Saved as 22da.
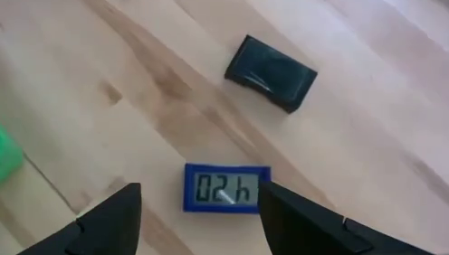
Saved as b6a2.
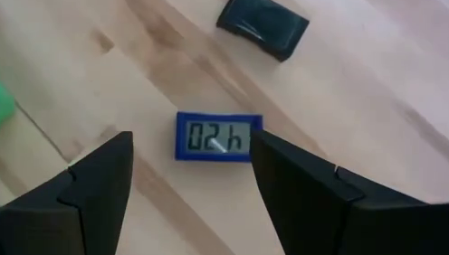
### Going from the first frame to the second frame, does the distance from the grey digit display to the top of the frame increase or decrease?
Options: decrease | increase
decrease

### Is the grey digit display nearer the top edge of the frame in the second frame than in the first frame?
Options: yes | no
yes

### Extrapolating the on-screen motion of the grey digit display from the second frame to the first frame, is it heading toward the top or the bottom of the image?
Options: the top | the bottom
the bottom

